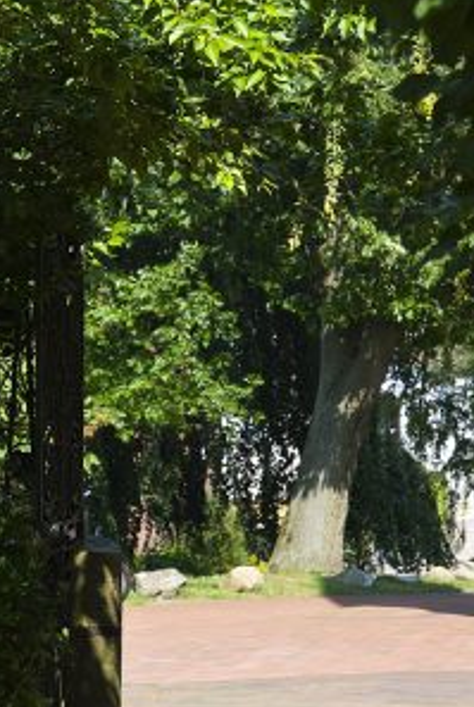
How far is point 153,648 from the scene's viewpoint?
5302cm

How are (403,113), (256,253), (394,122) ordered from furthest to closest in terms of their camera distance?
(256,253) → (403,113) → (394,122)

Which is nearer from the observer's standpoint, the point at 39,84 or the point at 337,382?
the point at 39,84

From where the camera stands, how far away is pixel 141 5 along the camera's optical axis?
21811 millimetres

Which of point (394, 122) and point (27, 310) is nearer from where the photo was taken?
point (394, 122)

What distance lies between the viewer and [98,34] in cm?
1911

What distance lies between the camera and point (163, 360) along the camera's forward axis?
71.3m

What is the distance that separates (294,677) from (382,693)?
3.90 meters

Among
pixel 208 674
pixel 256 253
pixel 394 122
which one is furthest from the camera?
pixel 256 253

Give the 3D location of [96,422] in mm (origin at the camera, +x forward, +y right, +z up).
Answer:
(71147, -2250, -1106)

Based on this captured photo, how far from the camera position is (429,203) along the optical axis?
15431 millimetres

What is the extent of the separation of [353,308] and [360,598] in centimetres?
444

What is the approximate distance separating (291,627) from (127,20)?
37.9 metres

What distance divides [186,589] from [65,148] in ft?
171

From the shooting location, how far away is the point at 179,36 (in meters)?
21.1

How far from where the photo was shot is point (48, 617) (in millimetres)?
19229

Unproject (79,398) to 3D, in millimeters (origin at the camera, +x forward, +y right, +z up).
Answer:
(21069, -745, -215)

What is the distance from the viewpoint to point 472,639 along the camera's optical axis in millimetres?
55149

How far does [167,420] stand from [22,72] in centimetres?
5183

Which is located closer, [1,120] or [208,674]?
[1,120]

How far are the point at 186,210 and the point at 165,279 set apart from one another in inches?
259

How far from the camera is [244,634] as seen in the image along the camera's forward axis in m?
56.3

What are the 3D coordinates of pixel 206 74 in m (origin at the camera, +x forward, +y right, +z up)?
(22.04, -0.15, 1.38)
